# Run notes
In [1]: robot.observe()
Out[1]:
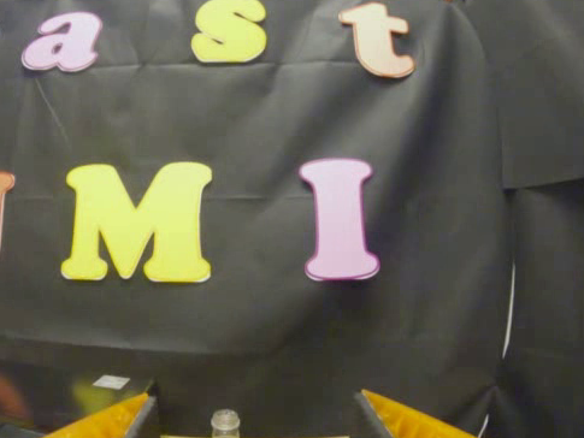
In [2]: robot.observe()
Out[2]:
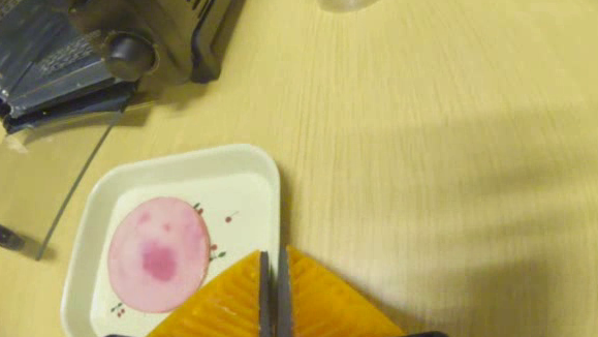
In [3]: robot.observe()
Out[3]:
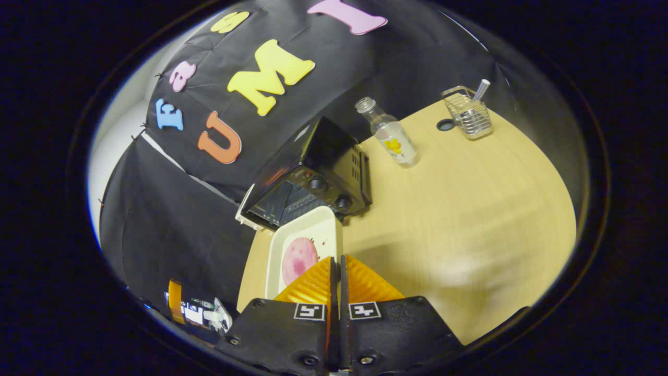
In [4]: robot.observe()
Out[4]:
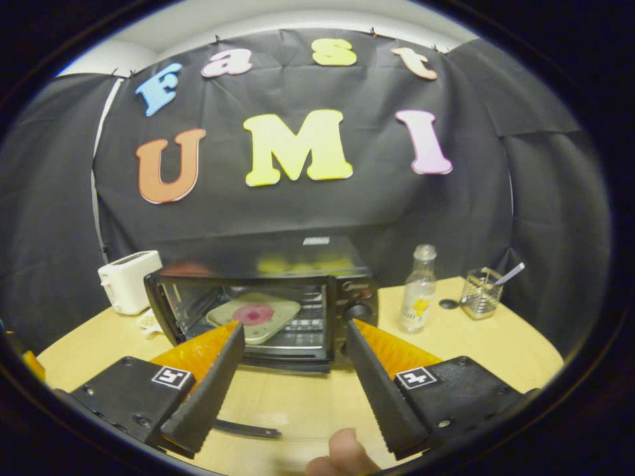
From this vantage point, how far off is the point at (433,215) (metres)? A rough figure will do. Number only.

0.67

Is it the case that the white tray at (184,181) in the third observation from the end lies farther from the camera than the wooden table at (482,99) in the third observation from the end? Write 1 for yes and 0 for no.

1

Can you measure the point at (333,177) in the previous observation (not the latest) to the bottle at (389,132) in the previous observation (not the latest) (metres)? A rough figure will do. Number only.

0.15

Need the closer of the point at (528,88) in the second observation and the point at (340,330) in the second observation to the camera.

point at (340,330) in the second observation

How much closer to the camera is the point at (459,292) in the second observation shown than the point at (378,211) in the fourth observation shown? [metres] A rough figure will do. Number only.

0.54

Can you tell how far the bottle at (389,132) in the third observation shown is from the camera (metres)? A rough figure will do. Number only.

0.30

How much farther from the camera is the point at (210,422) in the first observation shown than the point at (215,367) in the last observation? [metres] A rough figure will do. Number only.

0.67

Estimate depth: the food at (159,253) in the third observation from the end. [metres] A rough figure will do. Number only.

0.17

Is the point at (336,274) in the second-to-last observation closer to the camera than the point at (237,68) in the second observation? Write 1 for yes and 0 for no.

1

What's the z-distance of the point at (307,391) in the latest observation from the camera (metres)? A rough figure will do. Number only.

0.25

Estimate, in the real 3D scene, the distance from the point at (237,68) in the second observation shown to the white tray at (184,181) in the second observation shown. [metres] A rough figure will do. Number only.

0.12

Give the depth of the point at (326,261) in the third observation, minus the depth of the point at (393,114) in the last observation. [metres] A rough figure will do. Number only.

-0.49

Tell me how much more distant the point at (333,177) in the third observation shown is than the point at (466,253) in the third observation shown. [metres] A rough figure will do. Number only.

0.12

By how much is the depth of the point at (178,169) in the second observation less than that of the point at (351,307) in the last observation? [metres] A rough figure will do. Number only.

0.06

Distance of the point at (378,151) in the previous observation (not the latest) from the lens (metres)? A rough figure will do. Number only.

0.49

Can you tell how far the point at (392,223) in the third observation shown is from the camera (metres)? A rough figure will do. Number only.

0.31

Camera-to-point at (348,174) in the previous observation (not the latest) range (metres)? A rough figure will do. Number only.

0.35

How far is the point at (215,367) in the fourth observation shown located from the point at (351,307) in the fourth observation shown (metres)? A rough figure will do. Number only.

0.21

